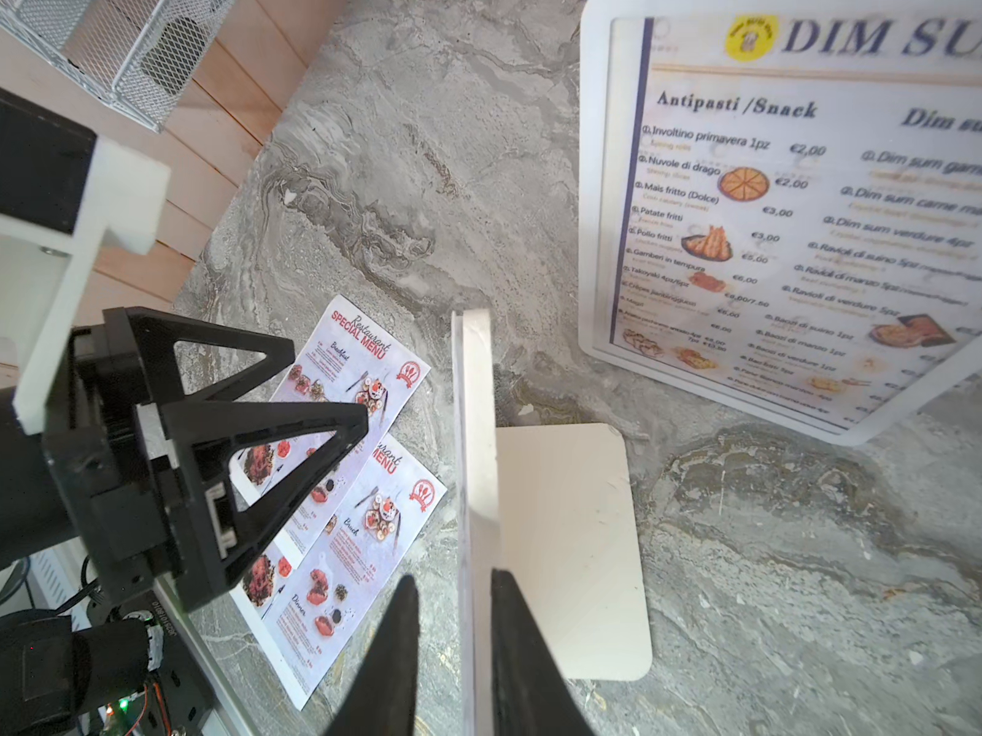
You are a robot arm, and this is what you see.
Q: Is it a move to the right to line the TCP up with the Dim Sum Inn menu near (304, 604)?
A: no
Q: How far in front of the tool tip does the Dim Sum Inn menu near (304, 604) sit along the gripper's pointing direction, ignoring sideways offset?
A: Around 0.169 metres to go.
